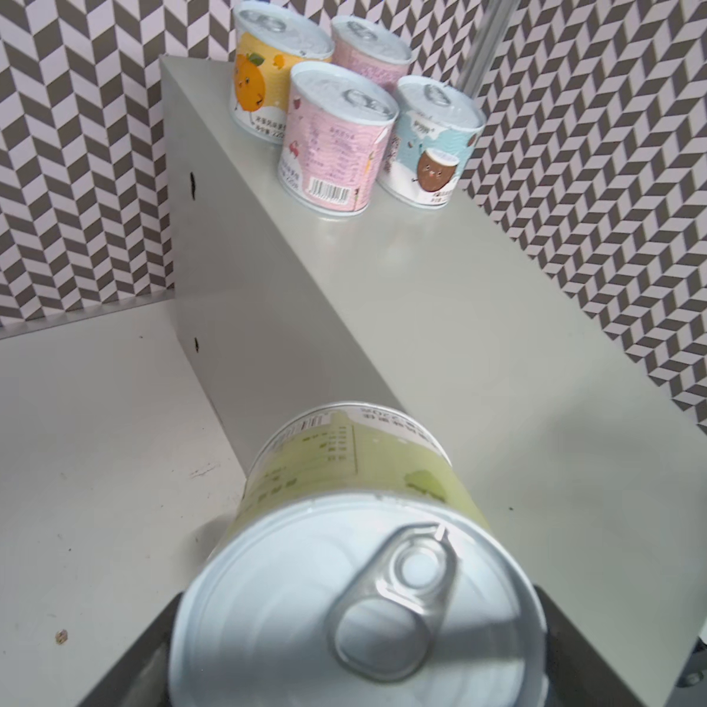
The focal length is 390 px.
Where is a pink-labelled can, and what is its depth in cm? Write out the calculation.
Location: (343, 111)
Edge pixels: (286, 125), (383, 157)
Size in pixels = sqrt((383 - 286)**2 + (157 - 125)**2) = 102 px
True size ~ 6.9 cm
Distance = focal length * true size / size in pixels = 390 * 6.9 / 102 = 26.4 cm
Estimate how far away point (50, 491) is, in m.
0.449
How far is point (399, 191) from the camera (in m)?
0.336
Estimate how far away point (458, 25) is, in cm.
64.7
